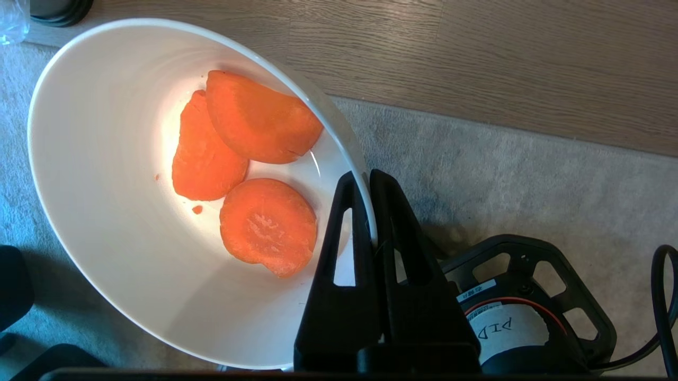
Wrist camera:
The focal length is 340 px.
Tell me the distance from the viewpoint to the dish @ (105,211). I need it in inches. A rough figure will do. 5
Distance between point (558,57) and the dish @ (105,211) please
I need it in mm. 804
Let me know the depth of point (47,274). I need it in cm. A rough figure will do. 103
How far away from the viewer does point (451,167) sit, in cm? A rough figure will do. 77
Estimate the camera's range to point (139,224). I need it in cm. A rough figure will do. 15
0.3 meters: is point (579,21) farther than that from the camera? yes
